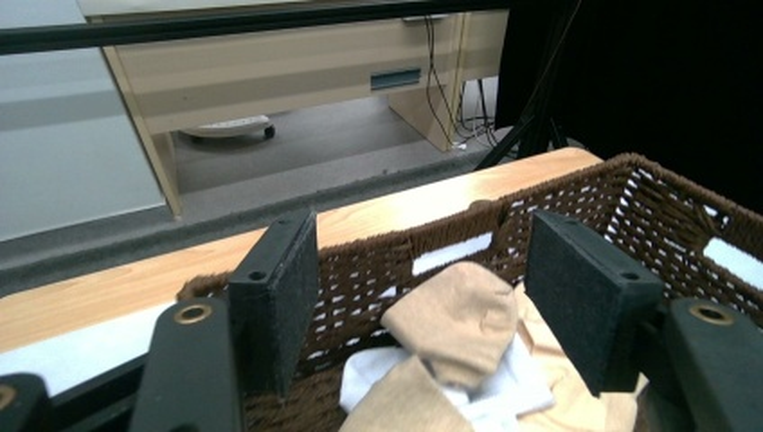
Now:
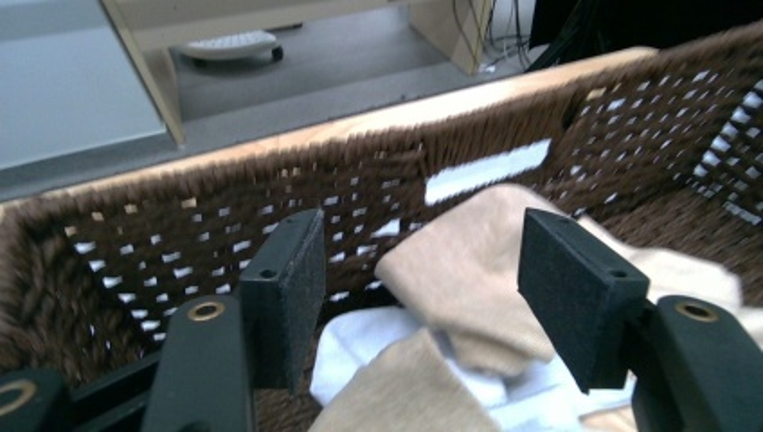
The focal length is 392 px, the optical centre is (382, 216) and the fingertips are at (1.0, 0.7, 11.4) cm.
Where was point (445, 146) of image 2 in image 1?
[424, 240]
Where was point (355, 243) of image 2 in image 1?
[367, 302]
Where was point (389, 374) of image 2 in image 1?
[393, 383]
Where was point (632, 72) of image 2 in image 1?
[538, 191]
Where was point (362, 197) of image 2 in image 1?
[373, 272]
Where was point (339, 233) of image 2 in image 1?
[357, 295]
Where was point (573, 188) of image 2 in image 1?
[511, 262]
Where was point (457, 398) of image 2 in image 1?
[437, 398]
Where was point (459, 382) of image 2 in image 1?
[437, 387]
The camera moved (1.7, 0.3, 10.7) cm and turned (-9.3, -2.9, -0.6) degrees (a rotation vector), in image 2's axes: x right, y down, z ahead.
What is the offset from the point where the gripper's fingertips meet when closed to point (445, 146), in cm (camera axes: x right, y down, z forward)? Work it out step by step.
Same point in image 1: (424, 240)
Lens distortion: small
Corrected for the turn = (424, 240) rotated by (9.3, 2.9, 0.6) degrees = (444, 177)
Parallax in y = 177 - 146 = 31 px
Pixels from centre = 177 - 216 = -39 px
Depth = (focal length * move down - pixels from centre * move ahead) / parallax = (392 * 0.3 - (-39) * 10.7) / 31 = (117.6 - (-417.3)) / 31 = 534.9 / 31 = 17.3 cm
Right of the camera = (x - centre x) * depth / focal length = (445 - 382) * 17.3 / 392 = 2.8 cm
Down from the camera = (y - centre y) * depth / focal length = (146 - 216) * 17.3 / 392 = -3.1 cm
From the fingertips = (right, down, depth) - fingertips = (2.8, -3.1, 17.3) - (1.0, 0.7, 11.4) = (1.8, -3.8, 5.9) cm
If I closed now, would that point be between the fingertips? no
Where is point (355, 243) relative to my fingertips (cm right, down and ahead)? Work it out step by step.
Same point in image 1: (367, 302)
Lens distortion: small
Corrected for the turn = (367, 302) rotated by (9.3, 2.9, 0.6) degrees = (386, 237)
Parallax in x = 386 - 355 = 31 px
Pixels from centre = 386 - 382 = 4 px
Depth = (focal length * move right - pixels from centre * move ahead) / parallax = (392 * 1.7 - 4 * 10.7) / 31 = (666.4 - 42.8) / 31 = 623.6 / 31 = 20.1 cm
Right of the camera = (x - centre x) * depth / focal length = (355 - 382) * 20.1 / 392 = -1.4 cm
Down from the camera = (y - centre y) * depth / focal length = (243 - 216) * 20.1 / 392 = 1.4 cm
From the fingertips = (right, down, depth) - fingertips = (-1.4, 1.4, 20.1) - (1.0, 0.7, 11.4) = (-2.4, 0.7, 8.7) cm
If I closed now, would that point be between the fingertips? no
